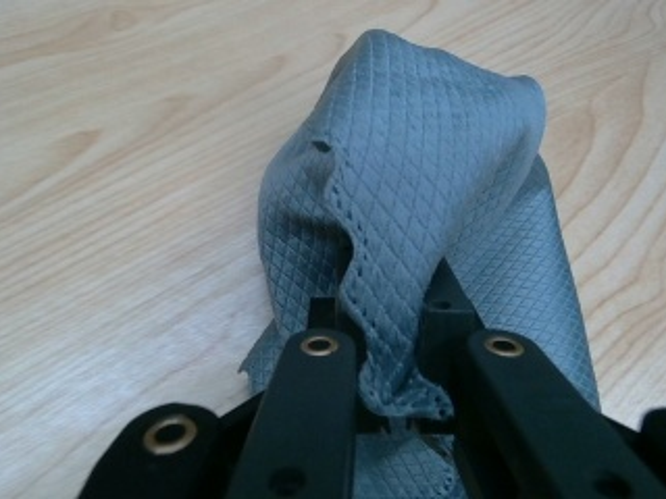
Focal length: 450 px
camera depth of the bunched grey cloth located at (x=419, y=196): 9.2 cm
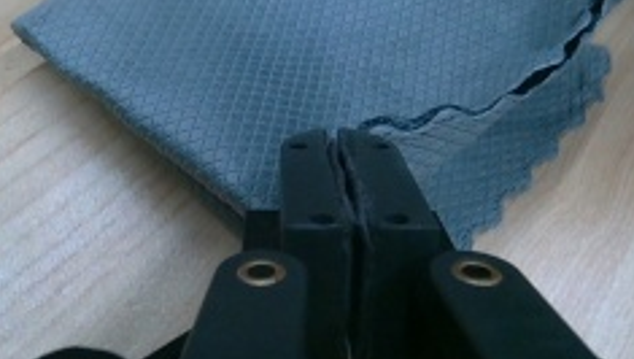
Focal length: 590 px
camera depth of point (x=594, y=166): 16.5 cm
